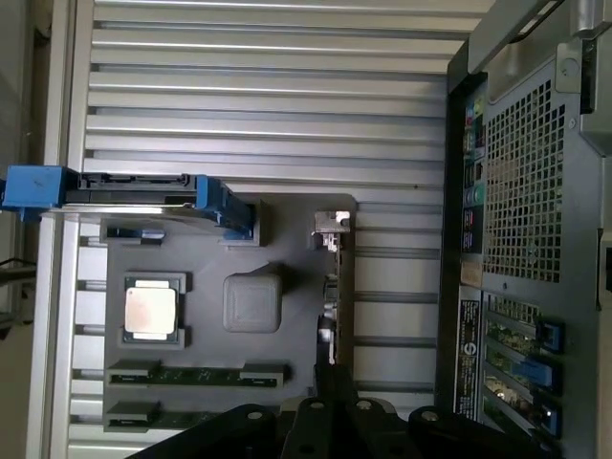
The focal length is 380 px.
**Which is farther from the spot the photo was taken from, the gpu at pixel (333,302) or pixel (352,76)?
Options: pixel (352,76) | the gpu at pixel (333,302)**
pixel (352,76)

**How far does the small square silver CPU chip at pixel (152,312) lie from the point of view of this shot?
Options: 0.077 metres | 0.155 metres | 0.038 metres | 0.311 metres**
0.311 metres

**Please tell me the depth of pixel (140,48) as seen from the camera.
Options: 0.347 metres | 0.684 metres**
0.347 metres

**Please tell me the depth of pixel (435,68) as seen from the camera.
Options: 0.035 metres | 0.158 metres | 0.337 metres | 0.074 metres**
0.337 metres

